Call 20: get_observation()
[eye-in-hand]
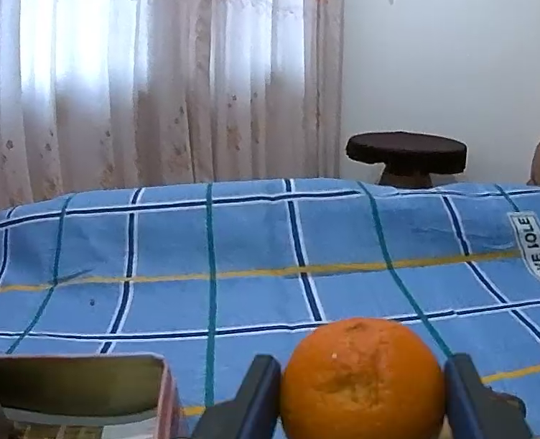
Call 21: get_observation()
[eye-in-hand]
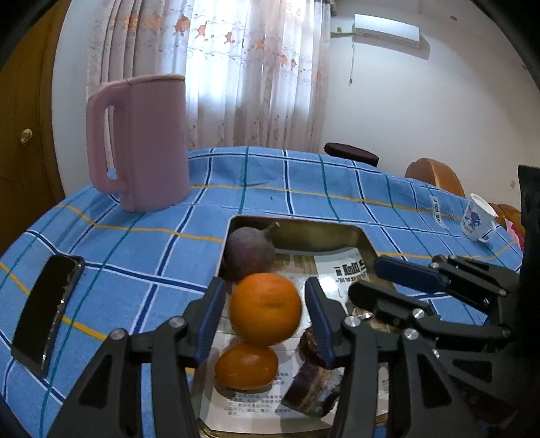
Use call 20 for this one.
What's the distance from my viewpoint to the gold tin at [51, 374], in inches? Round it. 8 inches
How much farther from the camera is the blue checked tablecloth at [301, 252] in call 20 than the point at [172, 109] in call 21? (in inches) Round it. 6 inches
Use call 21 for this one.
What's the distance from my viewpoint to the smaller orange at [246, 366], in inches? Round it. 4 inches
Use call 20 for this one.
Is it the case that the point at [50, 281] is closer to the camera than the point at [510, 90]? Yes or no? Yes
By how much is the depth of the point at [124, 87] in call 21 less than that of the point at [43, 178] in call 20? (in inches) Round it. 35 inches
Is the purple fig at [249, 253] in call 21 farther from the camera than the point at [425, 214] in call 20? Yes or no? No
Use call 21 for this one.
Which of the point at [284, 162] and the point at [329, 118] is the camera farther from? The point at [329, 118]
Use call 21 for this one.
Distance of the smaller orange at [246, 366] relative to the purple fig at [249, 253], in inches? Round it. 4 inches
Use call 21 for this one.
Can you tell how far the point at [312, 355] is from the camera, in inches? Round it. 5 inches
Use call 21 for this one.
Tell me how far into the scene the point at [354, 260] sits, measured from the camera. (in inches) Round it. 9 inches
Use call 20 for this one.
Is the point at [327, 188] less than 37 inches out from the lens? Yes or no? Yes
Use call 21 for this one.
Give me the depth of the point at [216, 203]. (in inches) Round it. 13 inches
